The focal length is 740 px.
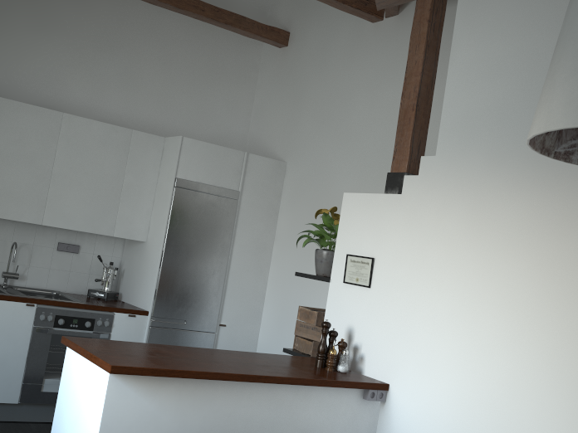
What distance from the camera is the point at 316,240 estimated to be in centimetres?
507

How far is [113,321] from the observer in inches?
225

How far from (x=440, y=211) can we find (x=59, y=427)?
232 centimetres

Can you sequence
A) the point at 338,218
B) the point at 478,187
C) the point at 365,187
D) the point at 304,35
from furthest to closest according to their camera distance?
the point at 304,35 → the point at 365,187 → the point at 338,218 → the point at 478,187

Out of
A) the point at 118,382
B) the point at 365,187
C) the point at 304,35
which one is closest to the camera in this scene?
the point at 118,382

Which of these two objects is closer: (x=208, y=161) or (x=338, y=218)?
(x=338, y=218)

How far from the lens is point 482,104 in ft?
13.1

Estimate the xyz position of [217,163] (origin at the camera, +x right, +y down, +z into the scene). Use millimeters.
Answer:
(-606, -445, 6173)

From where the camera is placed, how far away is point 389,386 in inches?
166

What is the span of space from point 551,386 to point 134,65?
4532 millimetres

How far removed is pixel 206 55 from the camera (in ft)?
22.7

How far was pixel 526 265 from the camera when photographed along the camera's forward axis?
3.62m

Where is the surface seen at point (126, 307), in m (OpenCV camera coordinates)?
(-1.31, 0.73, 5.89)

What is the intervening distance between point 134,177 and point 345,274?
7.39 feet

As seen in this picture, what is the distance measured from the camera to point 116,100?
21.1 ft

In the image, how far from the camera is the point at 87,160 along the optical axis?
5824 millimetres

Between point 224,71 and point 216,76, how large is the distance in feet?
0.35

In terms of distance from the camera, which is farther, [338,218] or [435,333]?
[338,218]

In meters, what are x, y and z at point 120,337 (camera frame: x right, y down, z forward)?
(-1.32, 0.95, 5.76)

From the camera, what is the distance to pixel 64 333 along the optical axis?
5454mm

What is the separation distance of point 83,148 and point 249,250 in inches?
65.5

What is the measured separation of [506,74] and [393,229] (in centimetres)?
109

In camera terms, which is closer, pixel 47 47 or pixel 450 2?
pixel 450 2
